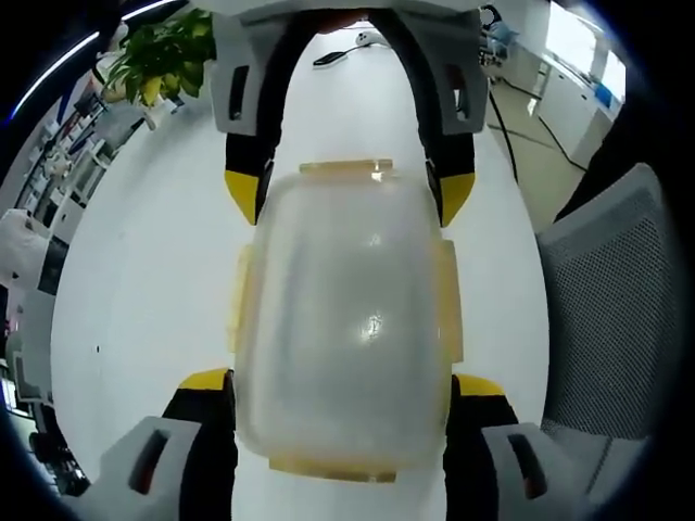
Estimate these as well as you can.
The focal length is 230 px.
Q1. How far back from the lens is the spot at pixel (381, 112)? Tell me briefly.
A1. The camera is 10.6 in from the spot at pixel (381, 112).

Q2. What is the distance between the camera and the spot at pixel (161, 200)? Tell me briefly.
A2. Roughly 10.6 in from the viewpoint.

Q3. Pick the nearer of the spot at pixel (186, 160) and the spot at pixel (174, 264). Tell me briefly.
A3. The spot at pixel (174, 264), by the look of it.

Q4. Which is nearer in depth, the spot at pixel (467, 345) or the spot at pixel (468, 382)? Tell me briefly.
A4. The spot at pixel (468, 382) is nearer the lens.

